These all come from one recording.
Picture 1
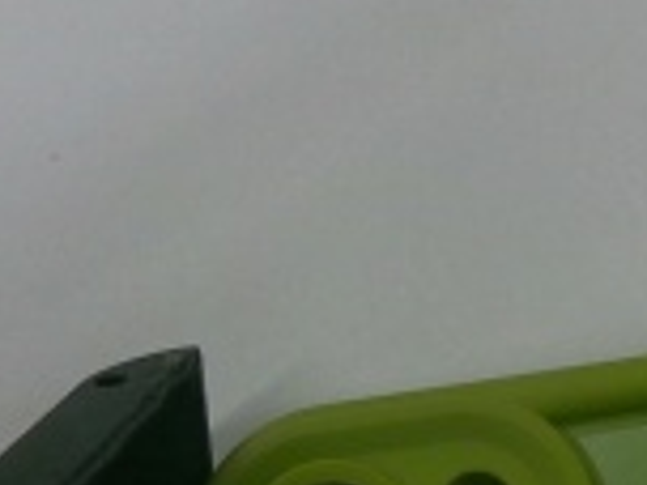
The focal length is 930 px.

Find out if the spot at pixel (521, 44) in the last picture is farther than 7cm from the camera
yep
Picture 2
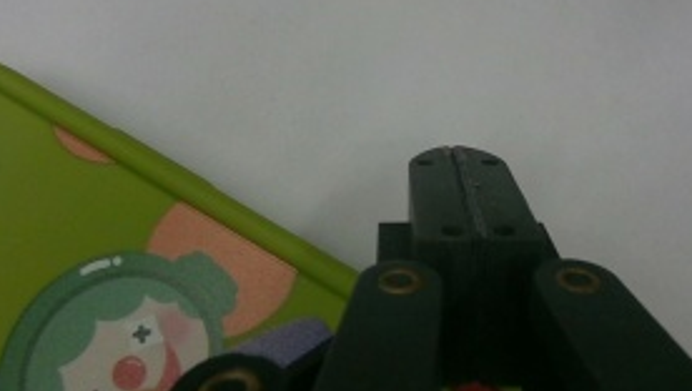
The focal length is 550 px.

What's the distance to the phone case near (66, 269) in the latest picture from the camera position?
Estimated at 11.9cm.
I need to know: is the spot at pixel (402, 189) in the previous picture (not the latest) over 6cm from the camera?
yep
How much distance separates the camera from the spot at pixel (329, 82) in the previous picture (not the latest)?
It's roughly 13.3cm from the lens.
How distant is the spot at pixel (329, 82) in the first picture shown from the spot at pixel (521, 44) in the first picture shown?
Just about 2.7cm.
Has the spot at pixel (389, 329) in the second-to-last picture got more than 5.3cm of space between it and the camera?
yep
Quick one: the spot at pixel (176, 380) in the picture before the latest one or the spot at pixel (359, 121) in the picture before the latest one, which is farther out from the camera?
The spot at pixel (359, 121) in the picture before the latest one is more distant.
